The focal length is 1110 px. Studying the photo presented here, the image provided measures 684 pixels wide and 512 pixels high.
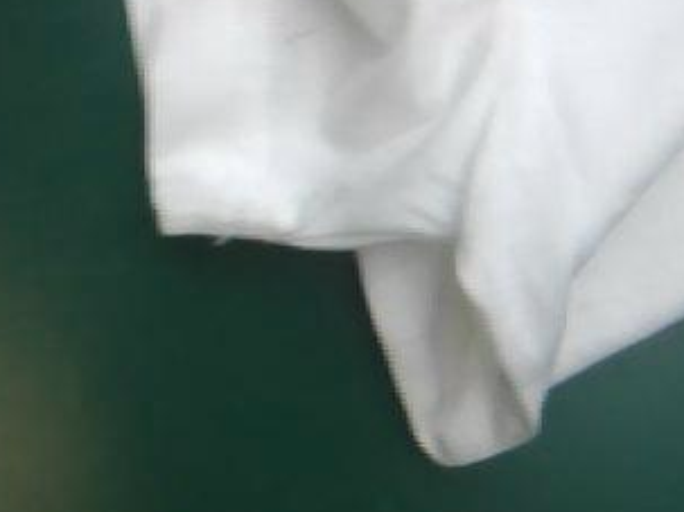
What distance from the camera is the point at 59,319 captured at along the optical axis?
228mm

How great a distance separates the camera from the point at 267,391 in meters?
0.23

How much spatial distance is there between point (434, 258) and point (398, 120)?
27mm

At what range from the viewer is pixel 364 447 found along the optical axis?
0.23 metres

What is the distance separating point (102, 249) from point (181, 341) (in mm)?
25

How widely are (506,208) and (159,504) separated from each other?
0.10 m

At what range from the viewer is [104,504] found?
23.2 cm

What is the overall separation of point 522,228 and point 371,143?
0.03 metres

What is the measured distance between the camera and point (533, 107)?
0.652 feet

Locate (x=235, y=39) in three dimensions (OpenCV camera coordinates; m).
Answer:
(-0.021, -0.042, 0.217)

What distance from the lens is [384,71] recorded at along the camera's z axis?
209 mm

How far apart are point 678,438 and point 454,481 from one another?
0.05 m

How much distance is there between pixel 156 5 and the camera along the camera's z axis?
218 millimetres

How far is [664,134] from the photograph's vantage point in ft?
0.65

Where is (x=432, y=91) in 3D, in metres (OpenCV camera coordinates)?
(0.016, -0.029, 0.202)

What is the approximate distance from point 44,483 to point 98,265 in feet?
0.16

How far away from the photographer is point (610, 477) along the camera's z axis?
0.23 m

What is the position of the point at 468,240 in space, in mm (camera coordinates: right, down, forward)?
(22, -3, 196)
